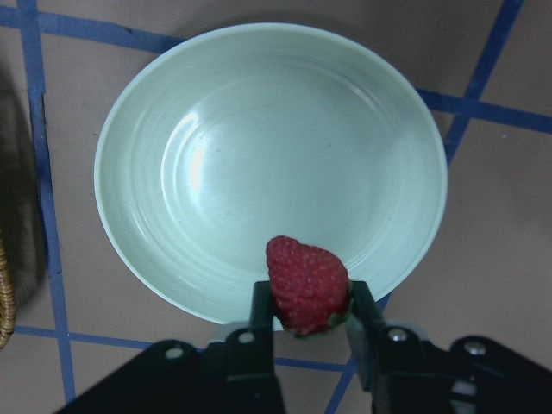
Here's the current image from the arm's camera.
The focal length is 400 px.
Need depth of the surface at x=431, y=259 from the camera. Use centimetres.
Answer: 28.2 cm.
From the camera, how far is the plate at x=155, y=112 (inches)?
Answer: 8.3 in.
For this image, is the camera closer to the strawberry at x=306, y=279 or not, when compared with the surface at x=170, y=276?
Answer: Yes.
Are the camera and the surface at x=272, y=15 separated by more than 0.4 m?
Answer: No.
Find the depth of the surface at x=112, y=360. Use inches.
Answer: 13.1 in.
